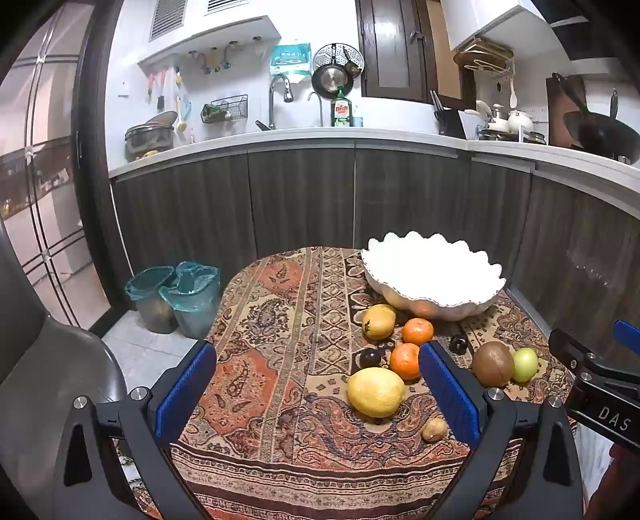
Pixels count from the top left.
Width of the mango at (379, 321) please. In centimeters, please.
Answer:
4.8 centimeters
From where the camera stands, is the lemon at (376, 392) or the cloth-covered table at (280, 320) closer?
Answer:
the lemon
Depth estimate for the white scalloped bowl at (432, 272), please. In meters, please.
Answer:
0.491 meters
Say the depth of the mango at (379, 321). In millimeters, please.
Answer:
331 millimeters
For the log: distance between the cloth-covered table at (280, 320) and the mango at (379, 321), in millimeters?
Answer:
154 millimeters
